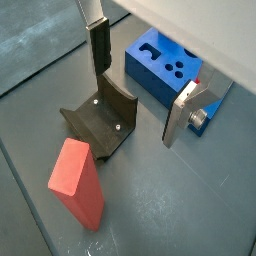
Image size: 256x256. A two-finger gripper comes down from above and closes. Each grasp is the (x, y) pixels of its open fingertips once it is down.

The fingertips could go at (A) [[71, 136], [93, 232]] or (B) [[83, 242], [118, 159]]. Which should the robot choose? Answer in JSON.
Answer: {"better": "A", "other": "slips"}

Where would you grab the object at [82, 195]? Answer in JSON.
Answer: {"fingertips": [[42, 179], [112, 185]]}

